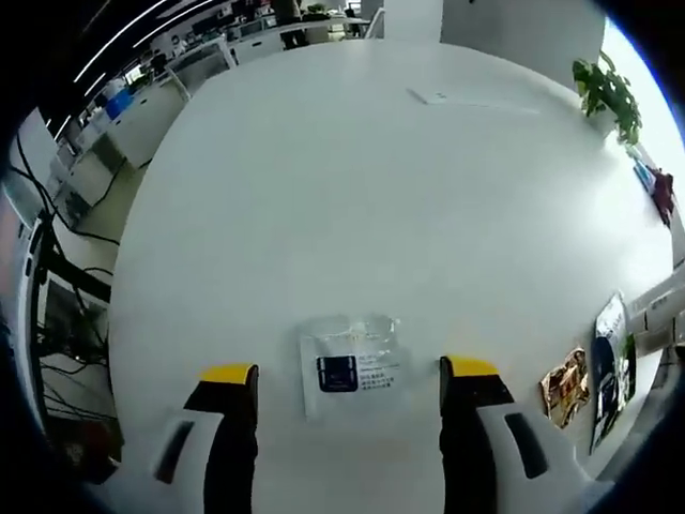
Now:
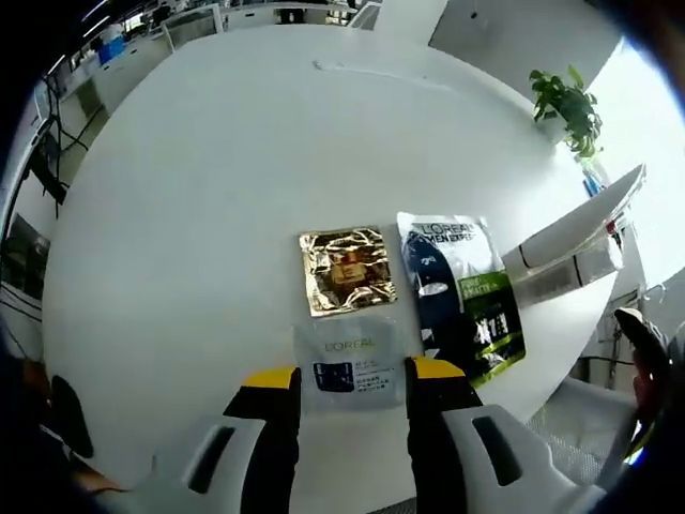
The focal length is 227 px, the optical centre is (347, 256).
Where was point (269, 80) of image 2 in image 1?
[384, 126]
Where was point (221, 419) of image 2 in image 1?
on the gripper
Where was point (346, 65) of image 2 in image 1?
[447, 95]
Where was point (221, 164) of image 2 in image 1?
[425, 308]
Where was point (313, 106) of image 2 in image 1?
[477, 176]
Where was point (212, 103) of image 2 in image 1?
[322, 169]
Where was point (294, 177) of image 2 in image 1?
[521, 311]
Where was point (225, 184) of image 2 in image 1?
[450, 346]
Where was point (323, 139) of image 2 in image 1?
[520, 239]
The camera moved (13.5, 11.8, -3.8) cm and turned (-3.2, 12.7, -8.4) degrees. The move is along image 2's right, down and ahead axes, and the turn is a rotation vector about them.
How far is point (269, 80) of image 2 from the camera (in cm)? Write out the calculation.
Same point in image 1: (384, 126)
Lens distortion: too large to triangulate
Depth by eye ≈ 25.7 cm
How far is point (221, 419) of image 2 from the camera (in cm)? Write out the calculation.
Same point in image 1: it moves with the camera, so can't triangulate
Depth by eye ≈ 5.2 cm
